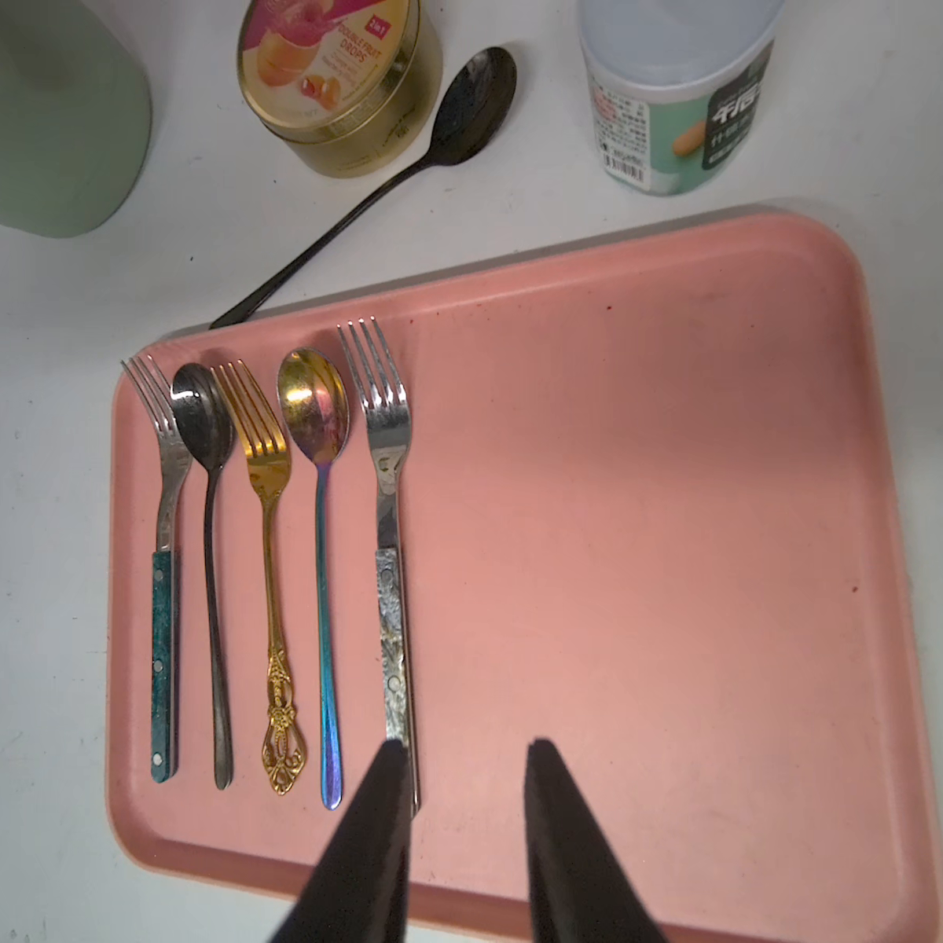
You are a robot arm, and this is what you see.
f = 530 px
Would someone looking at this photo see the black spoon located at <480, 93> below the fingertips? No
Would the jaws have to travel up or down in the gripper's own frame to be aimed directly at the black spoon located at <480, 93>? Up
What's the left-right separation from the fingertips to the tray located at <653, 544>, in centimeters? Right 7.9 centimeters
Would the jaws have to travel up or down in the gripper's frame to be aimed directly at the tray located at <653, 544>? Down
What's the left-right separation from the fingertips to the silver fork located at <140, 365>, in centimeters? Left 18.8 centimeters
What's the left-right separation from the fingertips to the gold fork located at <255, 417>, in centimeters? Left 11.4 centimeters
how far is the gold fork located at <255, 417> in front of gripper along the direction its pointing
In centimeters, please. 20.1 centimeters
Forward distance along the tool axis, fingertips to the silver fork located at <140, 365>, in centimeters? 23.1 centimeters
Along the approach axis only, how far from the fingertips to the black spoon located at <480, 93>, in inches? 9.2 inches
